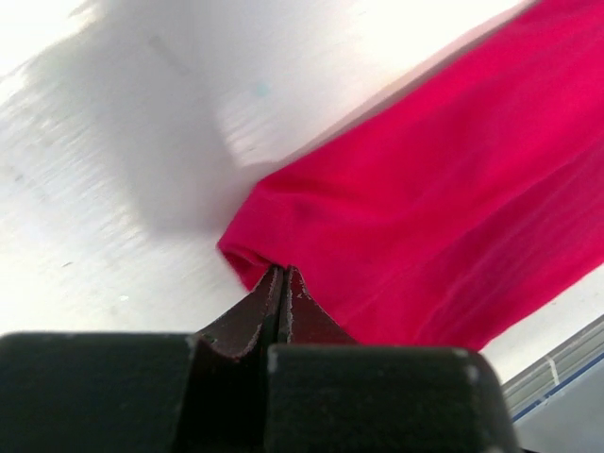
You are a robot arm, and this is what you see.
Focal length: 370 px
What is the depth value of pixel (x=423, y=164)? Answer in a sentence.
The distance from the camera to pixel (x=423, y=164) comes out to 17.5cm.
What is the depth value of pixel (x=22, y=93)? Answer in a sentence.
The distance from the camera to pixel (x=22, y=93) comes out to 10.9cm.
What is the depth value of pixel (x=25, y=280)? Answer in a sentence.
The distance from the camera to pixel (x=25, y=280) comes out to 13.9cm.
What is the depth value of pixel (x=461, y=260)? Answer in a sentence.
The distance from the camera to pixel (x=461, y=260) comes out to 22.3cm.
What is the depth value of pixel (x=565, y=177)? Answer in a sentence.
The distance from the camera to pixel (x=565, y=177) comes out to 21.4cm.
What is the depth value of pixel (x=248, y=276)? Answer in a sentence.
The distance from the camera to pixel (x=248, y=276) comes out to 17.0cm.
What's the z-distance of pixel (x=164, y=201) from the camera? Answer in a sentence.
The camera is separated from pixel (x=164, y=201) by 14.2cm.
